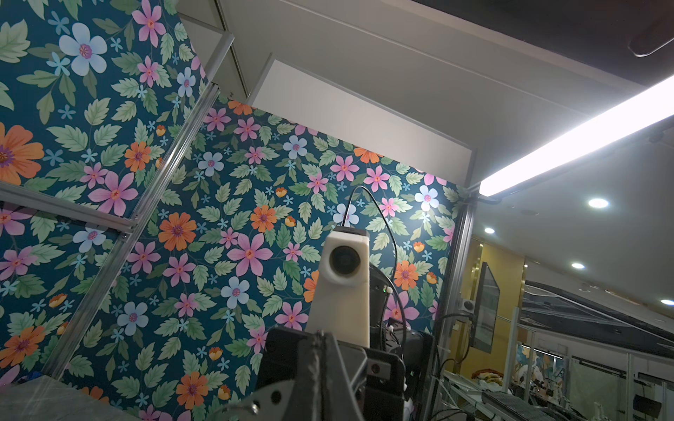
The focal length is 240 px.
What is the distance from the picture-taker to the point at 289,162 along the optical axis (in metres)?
0.848

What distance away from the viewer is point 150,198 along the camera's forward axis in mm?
767

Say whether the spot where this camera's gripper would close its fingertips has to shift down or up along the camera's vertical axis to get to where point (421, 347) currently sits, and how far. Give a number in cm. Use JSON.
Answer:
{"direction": "down", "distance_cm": 20.2}

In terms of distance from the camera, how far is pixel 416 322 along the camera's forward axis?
0.749m

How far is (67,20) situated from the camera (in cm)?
44.5

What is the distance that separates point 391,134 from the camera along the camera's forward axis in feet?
3.321

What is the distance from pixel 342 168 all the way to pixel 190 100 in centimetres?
57.4

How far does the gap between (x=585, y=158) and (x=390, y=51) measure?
152.0 centimetres

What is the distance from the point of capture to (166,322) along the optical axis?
2.326ft

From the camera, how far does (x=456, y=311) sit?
2.425 feet

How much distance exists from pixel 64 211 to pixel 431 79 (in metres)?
2.052

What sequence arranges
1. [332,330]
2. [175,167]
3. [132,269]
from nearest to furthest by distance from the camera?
[332,330]
[132,269]
[175,167]

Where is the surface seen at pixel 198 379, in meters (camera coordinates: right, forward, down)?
(-0.359, 0.680, 0.449)

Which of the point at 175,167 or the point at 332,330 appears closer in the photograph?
the point at 332,330

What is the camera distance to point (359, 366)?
0.459 feet

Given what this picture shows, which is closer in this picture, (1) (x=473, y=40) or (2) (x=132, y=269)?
(2) (x=132, y=269)

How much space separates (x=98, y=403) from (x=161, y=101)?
0.771 meters

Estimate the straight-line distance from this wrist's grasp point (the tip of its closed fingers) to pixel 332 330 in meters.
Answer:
0.090

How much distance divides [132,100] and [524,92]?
2178 millimetres

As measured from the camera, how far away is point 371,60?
176.7 cm

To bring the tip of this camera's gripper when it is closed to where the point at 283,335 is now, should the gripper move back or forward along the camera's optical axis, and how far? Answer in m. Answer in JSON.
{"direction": "forward", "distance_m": 0.074}

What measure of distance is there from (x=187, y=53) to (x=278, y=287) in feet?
2.455

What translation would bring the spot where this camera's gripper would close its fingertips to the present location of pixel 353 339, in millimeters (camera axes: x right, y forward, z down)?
(23, 82, 38)

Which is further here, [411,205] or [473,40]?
[473,40]

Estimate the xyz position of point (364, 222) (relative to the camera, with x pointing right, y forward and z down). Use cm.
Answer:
(14.0, 81.1, 3.0)

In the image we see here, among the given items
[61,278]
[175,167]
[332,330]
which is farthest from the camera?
[175,167]

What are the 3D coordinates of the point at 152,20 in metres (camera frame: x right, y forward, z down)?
(-0.434, 0.597, -0.458)
